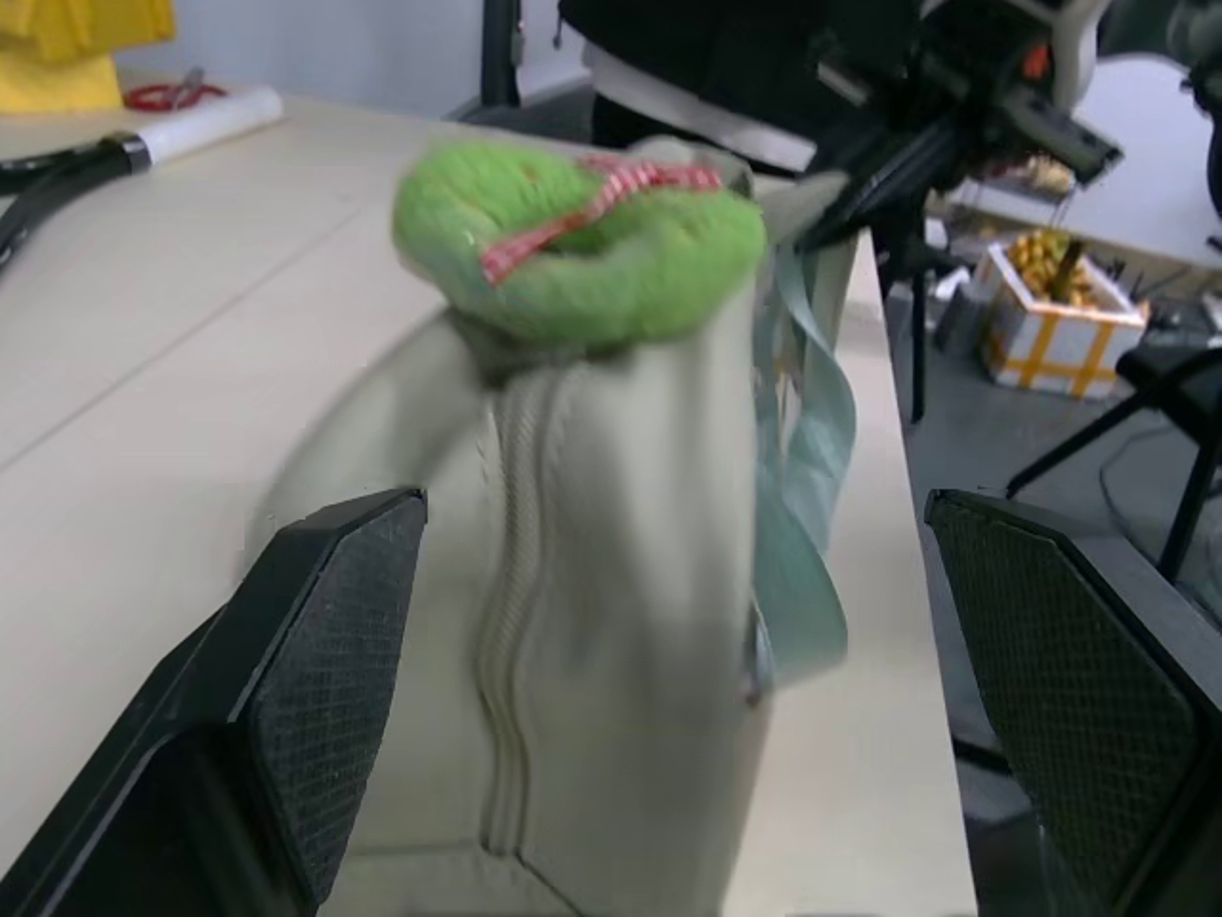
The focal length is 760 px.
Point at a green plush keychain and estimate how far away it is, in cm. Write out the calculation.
Position in the image: (596, 253)
Edge pixels: (394, 226), (752, 274)
Span in the image = √((752 − 394)² + (274 − 226)²) = 361 px
Actual span ≈ 6.6 cm
Depth = focal length × actual span / span in the image = 760 × 6.6 / 361 = 13.9 cm
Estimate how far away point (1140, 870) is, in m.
0.063
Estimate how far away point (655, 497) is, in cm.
11.7
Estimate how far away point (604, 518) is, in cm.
11.8
